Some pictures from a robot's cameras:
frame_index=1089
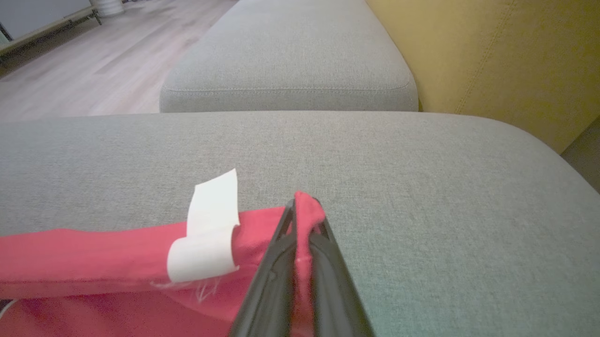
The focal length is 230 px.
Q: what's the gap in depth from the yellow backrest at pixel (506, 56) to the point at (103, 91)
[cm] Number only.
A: 85.2
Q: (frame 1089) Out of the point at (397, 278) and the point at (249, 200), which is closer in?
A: point at (397, 278)
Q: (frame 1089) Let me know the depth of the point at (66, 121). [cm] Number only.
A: 32.2
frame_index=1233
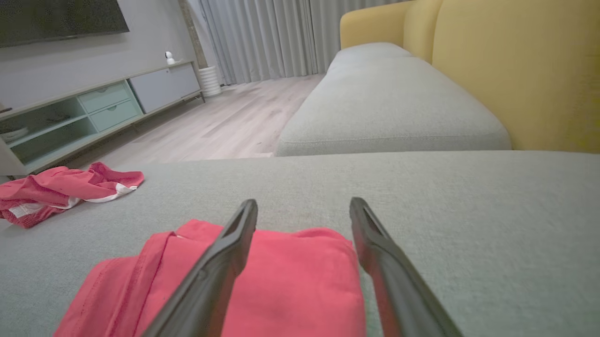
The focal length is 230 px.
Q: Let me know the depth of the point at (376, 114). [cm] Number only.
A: 57.9
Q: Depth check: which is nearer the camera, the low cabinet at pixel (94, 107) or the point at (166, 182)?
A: point at (166, 182)
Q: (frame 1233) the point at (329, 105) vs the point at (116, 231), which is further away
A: point at (329, 105)
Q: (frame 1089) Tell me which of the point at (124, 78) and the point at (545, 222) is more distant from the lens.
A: point at (124, 78)
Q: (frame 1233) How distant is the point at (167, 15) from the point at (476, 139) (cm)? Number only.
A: 359.2
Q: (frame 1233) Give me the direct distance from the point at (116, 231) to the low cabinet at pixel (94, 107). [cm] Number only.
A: 207.4
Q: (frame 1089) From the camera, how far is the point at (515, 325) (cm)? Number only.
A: 14.1
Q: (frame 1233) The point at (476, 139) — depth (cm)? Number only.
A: 47.5
